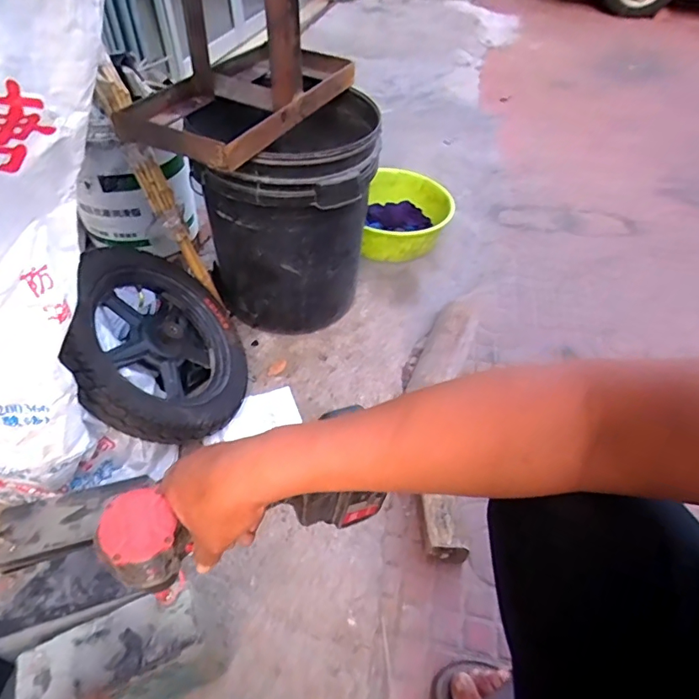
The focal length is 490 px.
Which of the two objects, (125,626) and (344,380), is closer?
(125,626)

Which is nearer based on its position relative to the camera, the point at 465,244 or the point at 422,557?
the point at 422,557

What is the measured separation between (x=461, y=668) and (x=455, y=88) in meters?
2.382

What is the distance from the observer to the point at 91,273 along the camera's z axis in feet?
2.519

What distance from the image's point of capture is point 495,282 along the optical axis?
53.58 inches

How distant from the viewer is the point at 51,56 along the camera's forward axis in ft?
1.197

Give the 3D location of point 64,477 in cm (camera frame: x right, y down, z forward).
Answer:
(-40.1, 18.1, 68.3)

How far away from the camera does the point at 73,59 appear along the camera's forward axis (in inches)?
14.76

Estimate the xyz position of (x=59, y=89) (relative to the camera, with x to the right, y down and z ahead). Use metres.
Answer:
(-0.229, -0.205, 0.383)

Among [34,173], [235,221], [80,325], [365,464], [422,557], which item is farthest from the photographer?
[235,221]

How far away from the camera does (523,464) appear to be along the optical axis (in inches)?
12.64

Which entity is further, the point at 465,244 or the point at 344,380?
the point at 465,244

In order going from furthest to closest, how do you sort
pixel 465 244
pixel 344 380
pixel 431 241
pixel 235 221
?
pixel 465 244, pixel 431 241, pixel 344 380, pixel 235 221

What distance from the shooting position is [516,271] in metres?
1.387

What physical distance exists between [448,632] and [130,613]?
0.452 m

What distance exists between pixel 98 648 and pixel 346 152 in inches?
29.38

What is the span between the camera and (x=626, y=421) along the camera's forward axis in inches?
11.19

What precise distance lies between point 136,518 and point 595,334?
1.213m

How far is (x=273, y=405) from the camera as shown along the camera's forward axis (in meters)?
0.946

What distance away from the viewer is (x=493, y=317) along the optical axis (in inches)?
49.80

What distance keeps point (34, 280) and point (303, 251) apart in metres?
0.509

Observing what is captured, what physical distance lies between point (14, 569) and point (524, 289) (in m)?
1.237

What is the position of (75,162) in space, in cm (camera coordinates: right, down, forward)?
(-25.4, -17.3, 45.0)
